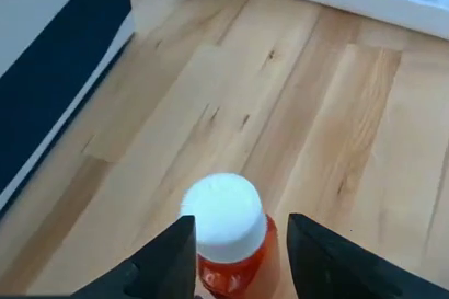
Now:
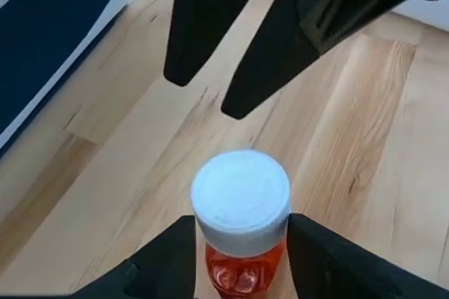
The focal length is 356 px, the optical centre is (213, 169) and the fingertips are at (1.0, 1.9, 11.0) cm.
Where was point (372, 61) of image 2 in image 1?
[360, 69]
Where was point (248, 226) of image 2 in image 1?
[231, 235]
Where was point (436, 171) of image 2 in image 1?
[420, 170]
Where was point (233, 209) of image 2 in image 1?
[220, 221]
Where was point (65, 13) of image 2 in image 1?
[77, 49]
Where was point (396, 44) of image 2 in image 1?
[383, 51]
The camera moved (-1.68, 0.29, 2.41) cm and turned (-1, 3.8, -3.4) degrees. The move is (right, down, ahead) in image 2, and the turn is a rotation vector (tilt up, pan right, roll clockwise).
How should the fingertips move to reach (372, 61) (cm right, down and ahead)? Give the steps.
Match in image 1: (360, 69)
Lens distortion: small
Without the rotation = (360, 69) rotated by (1, -3.8, 3.4) degrees = (339, 73)
Parallax in x = 339 − 372 = -33 px
Pixels from centre = 339 − 213 = 126 px
Depth = (focal length × move right − pixels from centre × move ahead) ÷ parallax = (356 × (-1.68) − 126 × 2.41) ÷ (-33) = (-598.08 − 303.66) ÷ (-33) = -901.74 ÷ (-33) = 27.3 cm
Right of the camera ≈ 12.4 cm
Down from the camera ≈ -8.3 cm
From the fingertips = (right, down, depth) − fingertips = (12.4, -8.3, 27.3) − (1.0, 1.9, 11.0) = (11.4, -10.2, 16.3) cm
Between the fingers? no
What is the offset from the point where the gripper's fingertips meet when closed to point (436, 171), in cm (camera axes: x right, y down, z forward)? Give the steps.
Match in image 1: (420, 170)
Lens distortion: small
Without the rotation = (420, 170) rotated by (1, -3.8, 3.4) degrees = (389, 175)
Parallax in x = 389 − 436 = -47 px
Pixels from centre = 389 − 213 = 176 px
Depth = (focal length × move right − pixels from centre × move ahead) ÷ parallax = (356 × (-1.68) − 176 × 2.41) ÷ (-47) = (-598.08 − 424.16) ÷ (-47) = -1022.24 ÷ (-47) = 21.7 cm
Right of the camera ≈ 13.8 cm
Down from the camera ≈ 0.1 cm
From the fingertips = (right, down, depth) − fingertips = (13.8, 0.1, 21.7) − (1.0, 1.9, 11.0) = (12.8, -1.8, 10.7) cm
Between the fingers? no
